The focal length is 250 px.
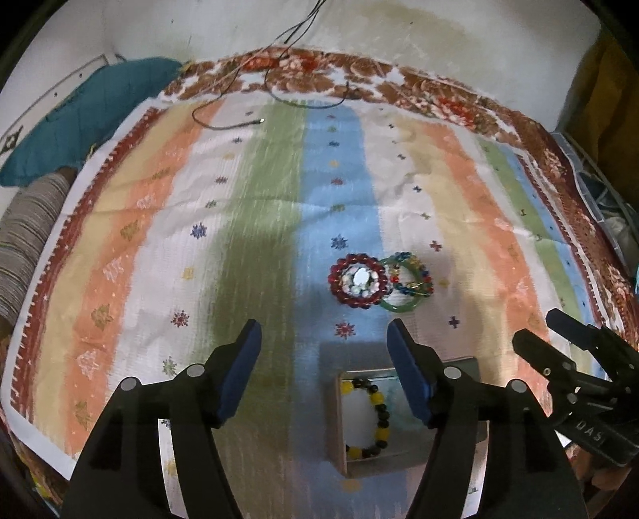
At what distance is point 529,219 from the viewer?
17.02 inches

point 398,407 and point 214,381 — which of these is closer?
point 214,381

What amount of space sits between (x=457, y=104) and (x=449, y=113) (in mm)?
86

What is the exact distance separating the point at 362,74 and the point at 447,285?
2.439 feet

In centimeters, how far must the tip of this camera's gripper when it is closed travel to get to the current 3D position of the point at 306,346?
12.7

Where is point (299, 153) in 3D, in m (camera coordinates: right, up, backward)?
(-0.044, 0.197, -0.408)

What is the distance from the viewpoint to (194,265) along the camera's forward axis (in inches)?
10.65

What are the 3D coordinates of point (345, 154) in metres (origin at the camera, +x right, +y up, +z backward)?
(0.041, 0.203, -0.423)

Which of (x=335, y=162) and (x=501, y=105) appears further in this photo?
(x=501, y=105)

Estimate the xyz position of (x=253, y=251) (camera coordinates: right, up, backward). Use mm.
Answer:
(-87, 14, -294)

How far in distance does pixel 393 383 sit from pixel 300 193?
286 millimetres

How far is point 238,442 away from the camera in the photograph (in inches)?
7.03

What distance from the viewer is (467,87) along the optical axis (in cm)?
67.8

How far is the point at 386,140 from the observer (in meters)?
0.472

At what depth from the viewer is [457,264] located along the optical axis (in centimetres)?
32.3

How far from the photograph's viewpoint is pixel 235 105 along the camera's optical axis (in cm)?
48.5

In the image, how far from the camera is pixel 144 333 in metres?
0.217

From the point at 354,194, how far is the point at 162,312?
1.032 ft

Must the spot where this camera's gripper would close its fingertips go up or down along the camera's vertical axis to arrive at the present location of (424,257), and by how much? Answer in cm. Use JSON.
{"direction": "up", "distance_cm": 4.3}

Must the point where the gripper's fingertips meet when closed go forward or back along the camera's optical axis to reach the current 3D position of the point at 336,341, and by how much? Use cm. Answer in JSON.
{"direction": "forward", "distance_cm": 12.4}

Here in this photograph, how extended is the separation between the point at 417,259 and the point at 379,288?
7.6cm

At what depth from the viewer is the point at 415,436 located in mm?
201

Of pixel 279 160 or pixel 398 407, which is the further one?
pixel 279 160

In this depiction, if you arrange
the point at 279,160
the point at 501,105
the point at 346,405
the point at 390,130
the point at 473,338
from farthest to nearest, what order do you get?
the point at 501,105
the point at 390,130
the point at 279,160
the point at 473,338
the point at 346,405

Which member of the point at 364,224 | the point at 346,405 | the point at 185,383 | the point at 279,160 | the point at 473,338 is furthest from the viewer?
the point at 279,160

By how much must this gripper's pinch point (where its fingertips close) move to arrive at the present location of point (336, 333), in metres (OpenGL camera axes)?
(0.014, -0.042, -0.128)

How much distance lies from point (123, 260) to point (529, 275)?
668mm
